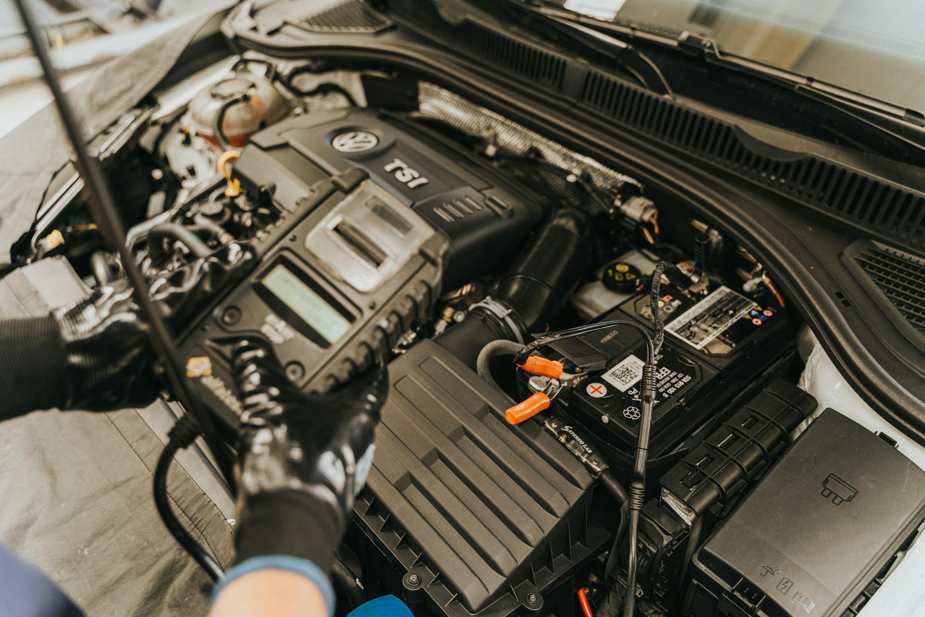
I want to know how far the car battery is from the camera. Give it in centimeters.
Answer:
Approximately 96.9 centimeters.
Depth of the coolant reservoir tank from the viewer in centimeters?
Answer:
Approximately 133.6 centimeters.
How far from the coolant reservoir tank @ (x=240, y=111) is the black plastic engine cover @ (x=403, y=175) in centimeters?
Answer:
Approximately 35.9 centimeters.
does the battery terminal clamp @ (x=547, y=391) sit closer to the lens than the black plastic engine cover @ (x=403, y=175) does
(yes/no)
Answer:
Yes.
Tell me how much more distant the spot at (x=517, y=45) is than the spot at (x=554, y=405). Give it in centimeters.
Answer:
Approximately 27.1 centimeters.
